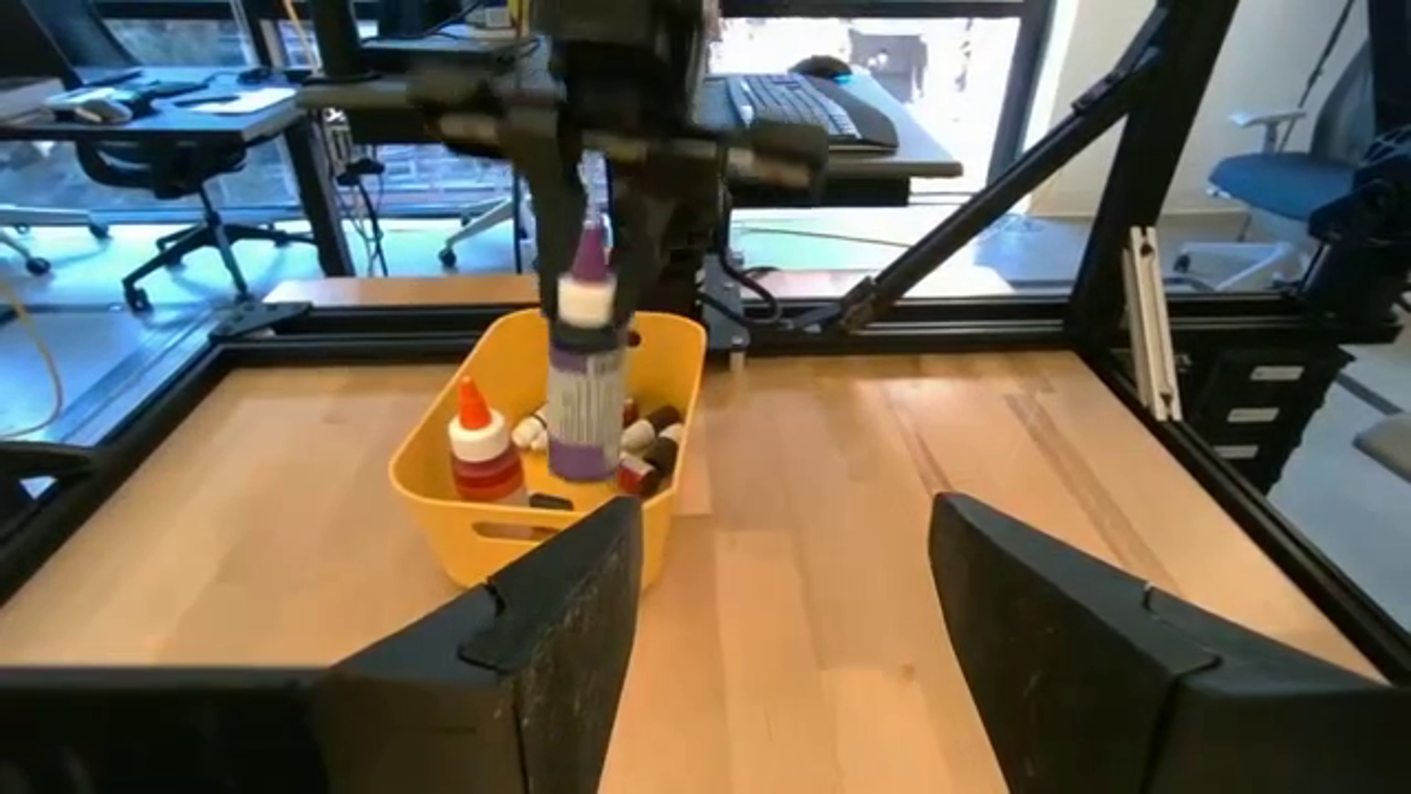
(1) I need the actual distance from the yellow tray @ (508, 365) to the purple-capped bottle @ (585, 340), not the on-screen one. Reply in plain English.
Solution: As the crow flies, the yellow tray @ (508, 365) to the purple-capped bottle @ (585, 340) is 194mm.
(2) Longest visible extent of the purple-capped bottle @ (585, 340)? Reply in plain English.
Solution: End to end, the purple-capped bottle @ (585, 340) spans about 120mm.
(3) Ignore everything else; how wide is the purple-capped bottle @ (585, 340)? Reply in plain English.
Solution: The width of the purple-capped bottle @ (585, 340) is 33mm.
